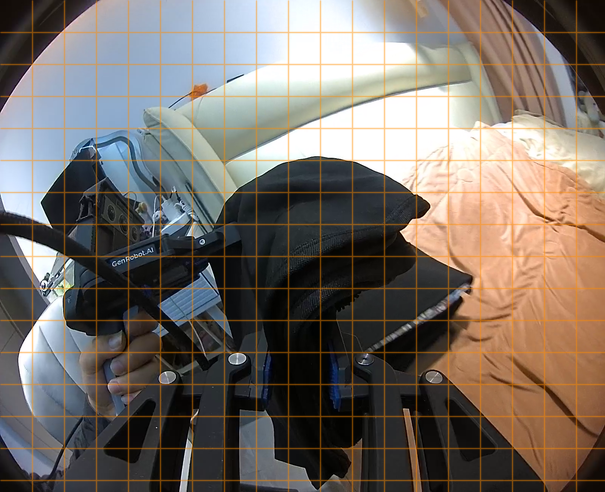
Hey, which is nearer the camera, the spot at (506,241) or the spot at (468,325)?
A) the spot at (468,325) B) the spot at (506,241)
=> A) the spot at (468,325)
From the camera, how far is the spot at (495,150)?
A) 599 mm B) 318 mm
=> A) 599 mm
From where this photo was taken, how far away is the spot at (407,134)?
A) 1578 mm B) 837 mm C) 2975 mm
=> B) 837 mm
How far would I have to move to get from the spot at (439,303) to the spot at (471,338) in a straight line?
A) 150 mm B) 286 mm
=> A) 150 mm
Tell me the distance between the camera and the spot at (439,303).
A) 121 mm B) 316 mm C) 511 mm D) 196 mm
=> B) 316 mm
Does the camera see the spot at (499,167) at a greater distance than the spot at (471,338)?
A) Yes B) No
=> A) Yes
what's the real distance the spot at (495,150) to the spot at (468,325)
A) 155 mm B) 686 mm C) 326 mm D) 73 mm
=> B) 686 mm
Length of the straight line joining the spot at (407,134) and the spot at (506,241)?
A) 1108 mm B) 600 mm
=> B) 600 mm
